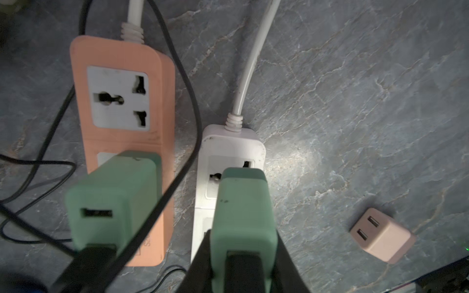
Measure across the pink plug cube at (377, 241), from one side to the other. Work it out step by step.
Physical size ≈ 4.1 cm
Edge pixels: (369, 253), (394, 220)
Size in pixels = sqrt((394 - 369)^2 + (253 - 220)^2) = 41 px
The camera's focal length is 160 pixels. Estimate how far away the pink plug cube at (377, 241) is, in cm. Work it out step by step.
Distance = focal length * physical size / size in pixels = 160 * 4.1 / 41 = 16.0 cm
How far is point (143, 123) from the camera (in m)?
0.106
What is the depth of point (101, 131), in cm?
10.4
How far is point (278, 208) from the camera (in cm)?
17.3
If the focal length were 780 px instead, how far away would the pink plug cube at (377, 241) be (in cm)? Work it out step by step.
Distance = focal length * physical size / size in pixels = 780 * 4.1 / 41 = 78.0 cm
